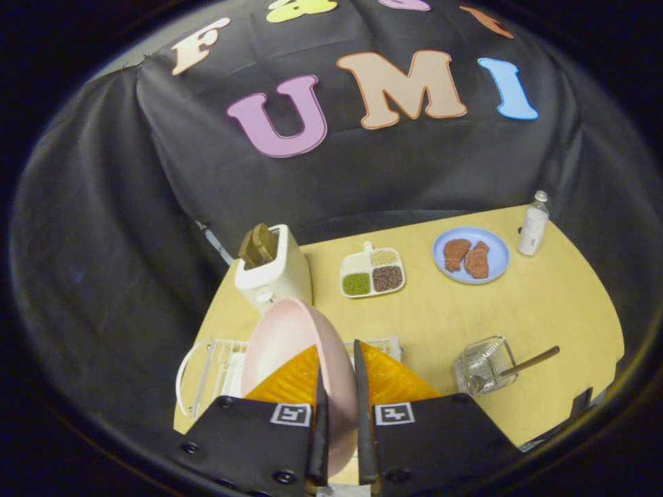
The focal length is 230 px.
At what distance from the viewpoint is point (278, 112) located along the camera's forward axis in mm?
574

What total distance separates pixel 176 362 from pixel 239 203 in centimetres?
72.7

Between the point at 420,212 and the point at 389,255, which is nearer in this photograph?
the point at 389,255

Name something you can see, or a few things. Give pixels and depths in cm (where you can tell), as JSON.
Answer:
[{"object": "small bottle", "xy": [533, 224], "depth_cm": 36.6}, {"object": "white dish rack", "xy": [206, 369]}, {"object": "divided tray", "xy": [372, 272], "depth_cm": 55.8}, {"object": "tabletop", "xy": [485, 310], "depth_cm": 37.4}, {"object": "clear basket", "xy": [484, 364]}, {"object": "spoon", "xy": [523, 364]}]

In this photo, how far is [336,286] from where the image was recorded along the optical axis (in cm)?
57.9

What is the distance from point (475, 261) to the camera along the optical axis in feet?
1.519

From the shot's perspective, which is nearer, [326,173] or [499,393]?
[499,393]

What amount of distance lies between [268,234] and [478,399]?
58.7 cm

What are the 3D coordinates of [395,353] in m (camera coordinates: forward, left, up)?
(0.344, -0.109, -0.211)

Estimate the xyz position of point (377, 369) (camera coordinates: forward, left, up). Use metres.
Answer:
(0.102, -0.023, -0.074)

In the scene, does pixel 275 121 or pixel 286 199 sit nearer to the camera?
pixel 275 121

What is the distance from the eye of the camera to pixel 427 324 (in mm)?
403

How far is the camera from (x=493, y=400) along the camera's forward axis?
21.1 centimetres

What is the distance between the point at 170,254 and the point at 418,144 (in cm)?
94.1

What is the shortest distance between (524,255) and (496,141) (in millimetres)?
437

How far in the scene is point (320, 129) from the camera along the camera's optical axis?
611 millimetres

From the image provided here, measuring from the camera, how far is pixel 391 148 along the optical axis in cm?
63.1

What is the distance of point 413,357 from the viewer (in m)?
0.352
